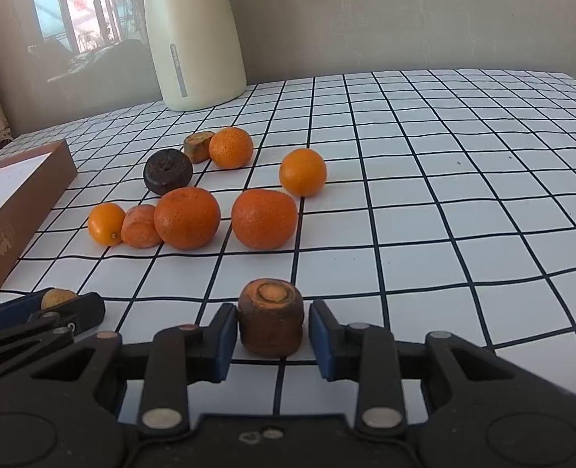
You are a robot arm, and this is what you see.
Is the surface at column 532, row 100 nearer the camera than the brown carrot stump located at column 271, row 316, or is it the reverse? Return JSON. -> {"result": "brown carrot stump located at column 271, row 316"}
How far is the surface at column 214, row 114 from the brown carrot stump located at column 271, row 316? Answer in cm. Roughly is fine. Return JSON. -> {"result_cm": 41}
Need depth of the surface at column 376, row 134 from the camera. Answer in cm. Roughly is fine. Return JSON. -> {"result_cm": 35}
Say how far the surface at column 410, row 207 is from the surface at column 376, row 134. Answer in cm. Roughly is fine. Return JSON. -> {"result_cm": 13}
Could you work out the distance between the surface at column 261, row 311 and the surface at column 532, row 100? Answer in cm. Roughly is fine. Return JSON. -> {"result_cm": 47}
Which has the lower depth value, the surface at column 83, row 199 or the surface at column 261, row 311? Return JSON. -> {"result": "surface at column 261, row 311"}
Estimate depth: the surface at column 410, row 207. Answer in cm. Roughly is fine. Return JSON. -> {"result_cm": 24}
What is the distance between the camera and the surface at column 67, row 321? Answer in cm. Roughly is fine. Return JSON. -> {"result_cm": 16}
